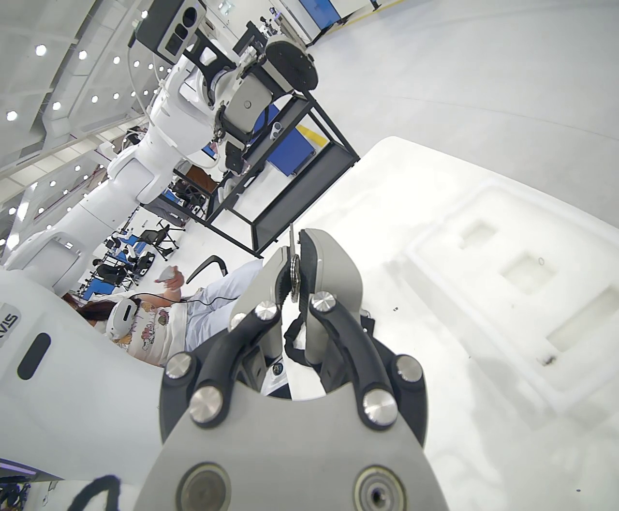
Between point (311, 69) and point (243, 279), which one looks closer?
point (311, 69)

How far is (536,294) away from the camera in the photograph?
285mm

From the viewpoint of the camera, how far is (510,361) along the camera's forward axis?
26.3 cm

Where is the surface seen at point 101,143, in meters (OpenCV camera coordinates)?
(-4.563, -2.241, 4.893)

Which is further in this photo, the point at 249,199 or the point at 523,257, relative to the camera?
the point at 249,199

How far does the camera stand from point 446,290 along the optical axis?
362mm

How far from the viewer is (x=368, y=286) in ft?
1.65

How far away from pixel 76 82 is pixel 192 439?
6.32 meters

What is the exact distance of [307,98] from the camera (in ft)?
3.43

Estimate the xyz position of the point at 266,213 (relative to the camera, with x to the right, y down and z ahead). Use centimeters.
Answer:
(-25.9, -20.8, 157.3)

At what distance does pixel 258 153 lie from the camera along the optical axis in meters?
1.19

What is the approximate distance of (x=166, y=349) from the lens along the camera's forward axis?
0.88m

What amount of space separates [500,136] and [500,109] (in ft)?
0.81

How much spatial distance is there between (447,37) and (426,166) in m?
2.62

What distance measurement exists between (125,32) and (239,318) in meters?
6.54

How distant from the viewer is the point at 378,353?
7.4 cm

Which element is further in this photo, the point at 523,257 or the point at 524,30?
the point at 524,30

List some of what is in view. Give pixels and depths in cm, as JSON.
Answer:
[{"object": "key", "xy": [292, 258], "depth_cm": 12.0}]
